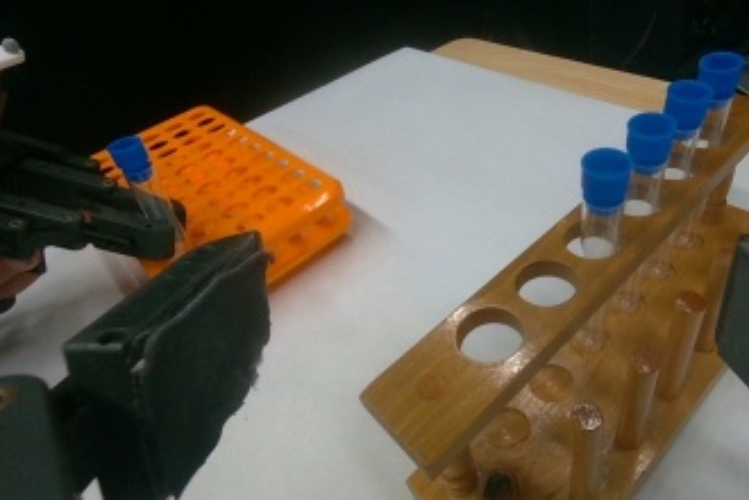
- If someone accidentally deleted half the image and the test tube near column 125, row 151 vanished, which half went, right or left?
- Left.
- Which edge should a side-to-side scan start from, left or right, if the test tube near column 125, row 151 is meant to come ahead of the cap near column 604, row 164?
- Left.
